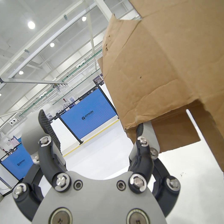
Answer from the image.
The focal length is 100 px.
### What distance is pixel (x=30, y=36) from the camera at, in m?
3.38

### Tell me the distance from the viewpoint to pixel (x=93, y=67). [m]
6.60

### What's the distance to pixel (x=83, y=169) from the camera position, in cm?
177

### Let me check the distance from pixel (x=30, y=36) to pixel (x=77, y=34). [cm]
197

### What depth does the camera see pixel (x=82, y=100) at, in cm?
276

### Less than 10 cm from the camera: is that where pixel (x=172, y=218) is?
No

